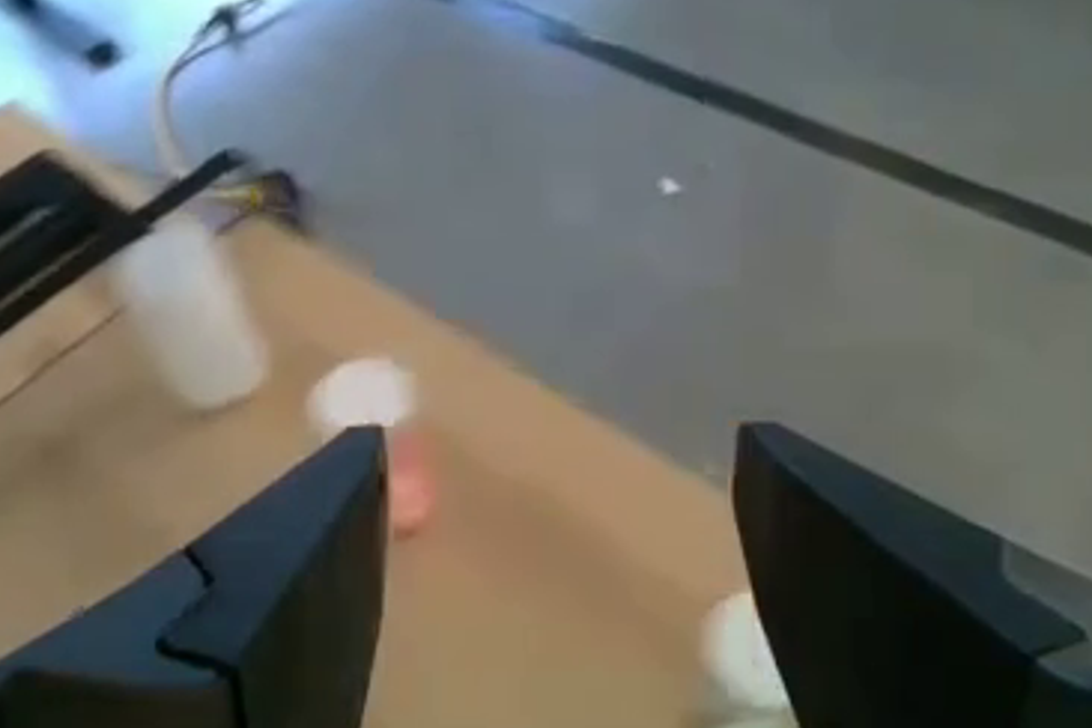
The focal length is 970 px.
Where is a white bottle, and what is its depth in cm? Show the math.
Pixel: (177, 281)
Opposite edges: (149, 230), (235, 401)
Size in pixels = √((235 - 149)² + (401 - 230)²) = 191 px
True size ≈ 6.7 cm
Depth = focal length · true size / size in pixels = 970 · 6.7 / 191 = 34.0 cm
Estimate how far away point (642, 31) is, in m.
2.135
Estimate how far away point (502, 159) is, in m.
1.893
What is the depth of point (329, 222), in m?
1.825
